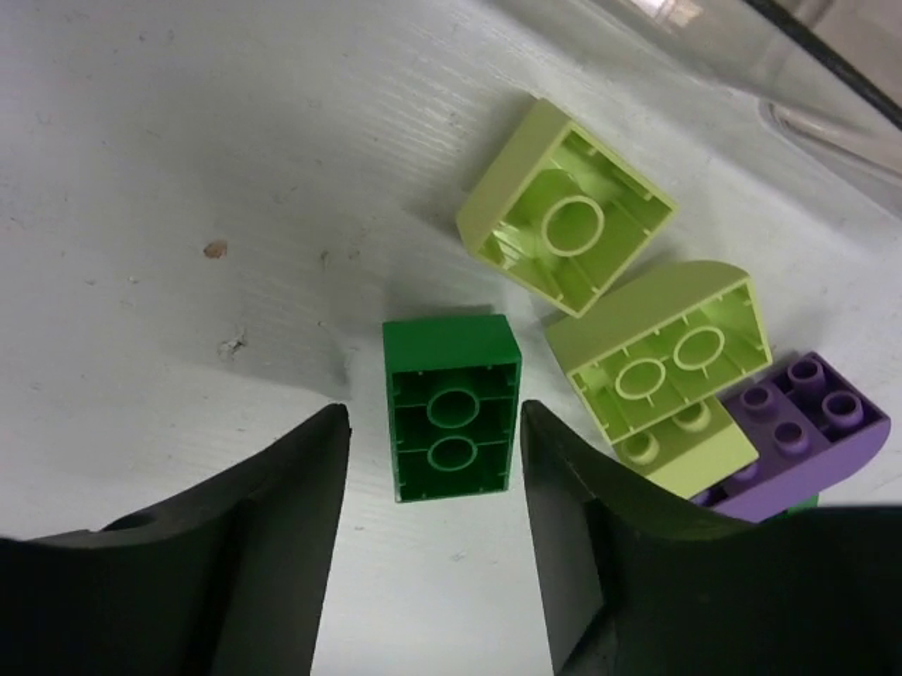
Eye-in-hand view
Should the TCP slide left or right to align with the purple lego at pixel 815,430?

Easy: right.

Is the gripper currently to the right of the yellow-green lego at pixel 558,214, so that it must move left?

no

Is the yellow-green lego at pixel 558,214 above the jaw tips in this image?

Yes.

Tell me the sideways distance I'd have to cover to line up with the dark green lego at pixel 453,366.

Looks like 0.2 inches to the right.

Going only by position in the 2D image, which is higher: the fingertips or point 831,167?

In the 2D image, point 831,167 appears higher than the fingertips.

